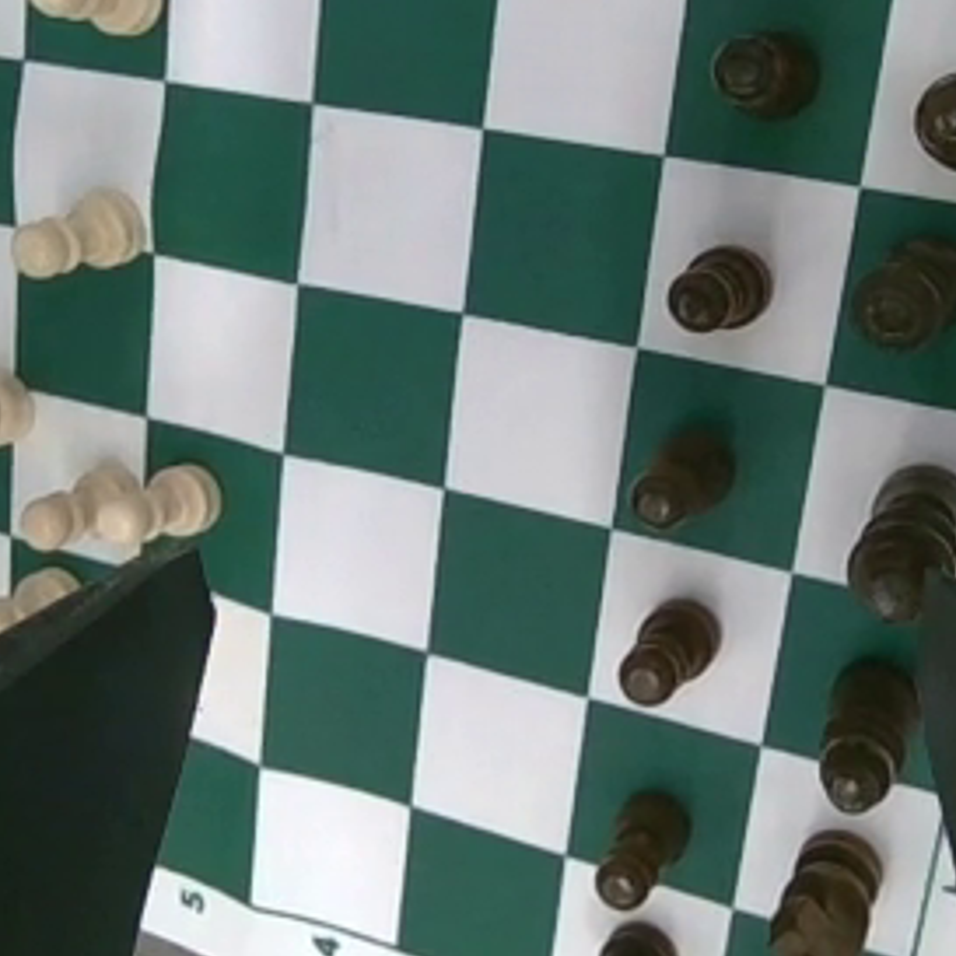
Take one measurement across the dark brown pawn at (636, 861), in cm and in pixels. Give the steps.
Physical size ≈ 2.5 cm
Endpoints: (613, 908), (669, 795)
Apparent size = √((669 − 613)² + (908 − 795)²) = 126 px
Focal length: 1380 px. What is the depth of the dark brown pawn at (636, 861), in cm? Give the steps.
Depth = focal length × physical size / apparent size = 1380 × 2.5 / 126 = 27.4 cm
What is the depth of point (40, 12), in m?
0.296
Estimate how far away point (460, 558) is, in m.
0.287
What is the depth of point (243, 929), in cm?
32.4
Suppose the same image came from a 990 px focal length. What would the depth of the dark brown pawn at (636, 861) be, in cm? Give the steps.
Depth = focal length × physical size / apparent size = 990 × 2.5 / 126 = 19.6 cm
